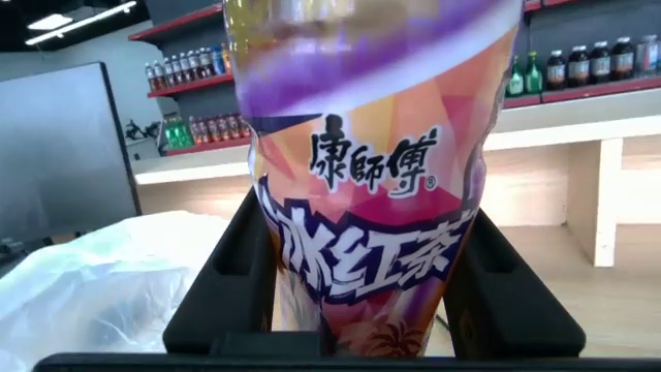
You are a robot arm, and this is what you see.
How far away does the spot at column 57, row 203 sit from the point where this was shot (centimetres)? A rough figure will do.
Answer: I'd say 64 cm.
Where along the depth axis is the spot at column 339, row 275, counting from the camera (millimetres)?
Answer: Depth: 77 mm.
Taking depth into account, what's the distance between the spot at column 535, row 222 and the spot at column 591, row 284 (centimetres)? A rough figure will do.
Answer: Looks like 14 cm.
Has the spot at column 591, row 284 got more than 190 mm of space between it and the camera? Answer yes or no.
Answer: yes
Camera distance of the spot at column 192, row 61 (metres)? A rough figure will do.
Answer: 1.97 m from the camera.
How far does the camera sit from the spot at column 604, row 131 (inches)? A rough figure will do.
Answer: Maybe 14 in.
